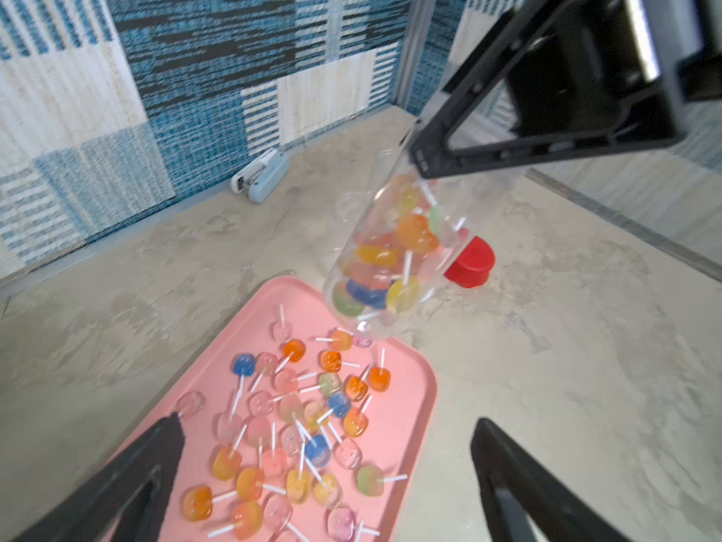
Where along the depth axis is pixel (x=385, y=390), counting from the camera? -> ~12.3 inches.
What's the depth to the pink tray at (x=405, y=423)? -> ~11.9 inches.
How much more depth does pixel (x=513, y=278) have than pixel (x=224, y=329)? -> ~5.1 inches.
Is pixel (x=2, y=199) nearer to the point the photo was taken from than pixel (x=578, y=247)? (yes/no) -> Yes.
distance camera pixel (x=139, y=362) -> ~11.3 inches.
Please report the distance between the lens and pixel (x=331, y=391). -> ~11.9 inches.
